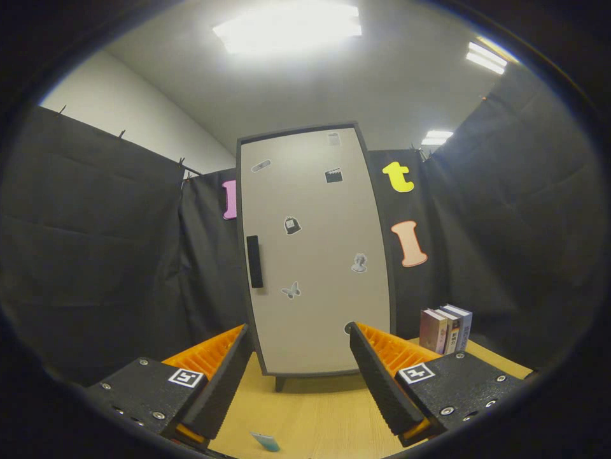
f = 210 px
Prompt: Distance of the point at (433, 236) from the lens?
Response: Depth: 120.4 cm.

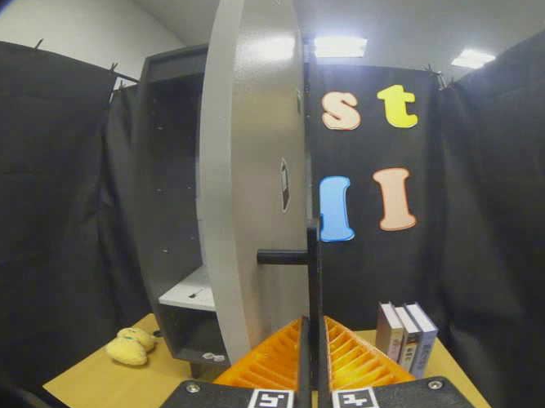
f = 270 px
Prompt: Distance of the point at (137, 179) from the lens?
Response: Depth: 52.1 cm.

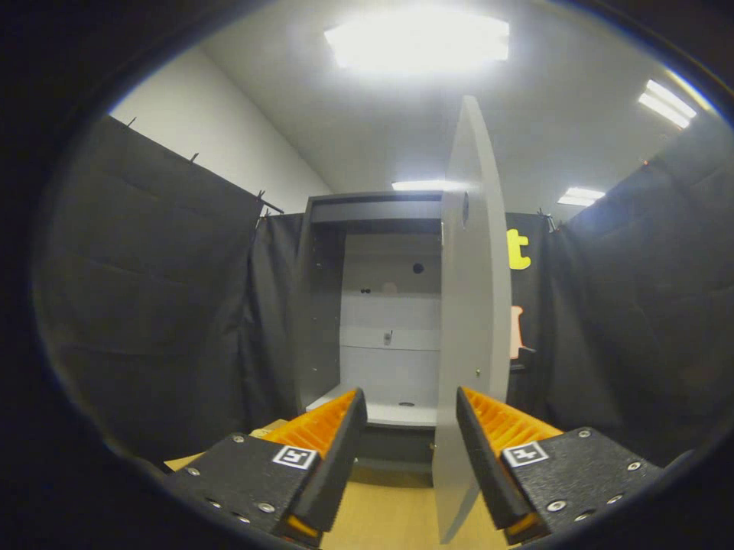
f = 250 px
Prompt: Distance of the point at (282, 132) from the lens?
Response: Depth: 207.6 cm.

